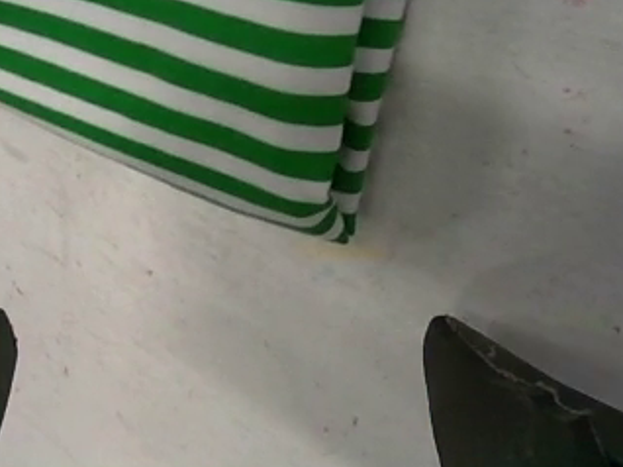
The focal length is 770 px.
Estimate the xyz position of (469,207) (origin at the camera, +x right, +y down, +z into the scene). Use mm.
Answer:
(30, -5, 149)

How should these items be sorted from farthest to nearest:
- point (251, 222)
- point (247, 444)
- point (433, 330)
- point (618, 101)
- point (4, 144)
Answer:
point (4, 144) > point (247, 444) > point (251, 222) > point (433, 330) > point (618, 101)

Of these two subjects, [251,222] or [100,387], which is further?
[100,387]

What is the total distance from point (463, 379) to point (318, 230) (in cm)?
4.1

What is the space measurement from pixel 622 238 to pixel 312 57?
61 mm

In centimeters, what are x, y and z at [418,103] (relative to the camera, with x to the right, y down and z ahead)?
(2.0, -2.5, 14.7)

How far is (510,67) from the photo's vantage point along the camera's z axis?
0.442ft

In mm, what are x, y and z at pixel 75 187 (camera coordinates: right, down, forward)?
(-69, -13, 220)

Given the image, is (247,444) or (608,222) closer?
(608,222)

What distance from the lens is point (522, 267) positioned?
147 mm

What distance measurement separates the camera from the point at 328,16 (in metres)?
0.124

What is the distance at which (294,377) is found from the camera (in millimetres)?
194

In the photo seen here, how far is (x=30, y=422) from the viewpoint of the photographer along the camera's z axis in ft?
0.956

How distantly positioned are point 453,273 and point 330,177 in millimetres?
35

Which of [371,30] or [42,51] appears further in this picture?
[42,51]

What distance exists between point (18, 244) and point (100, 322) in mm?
42

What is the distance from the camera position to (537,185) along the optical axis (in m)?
0.139

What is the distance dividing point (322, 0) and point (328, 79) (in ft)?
0.042

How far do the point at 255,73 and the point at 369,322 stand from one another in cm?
6.6

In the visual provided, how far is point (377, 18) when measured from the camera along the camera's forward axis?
0.443 feet

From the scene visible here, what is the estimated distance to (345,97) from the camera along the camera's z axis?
0.429 ft

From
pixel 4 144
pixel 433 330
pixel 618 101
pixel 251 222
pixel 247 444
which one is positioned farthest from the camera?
pixel 4 144

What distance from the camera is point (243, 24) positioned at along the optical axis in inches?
5.16
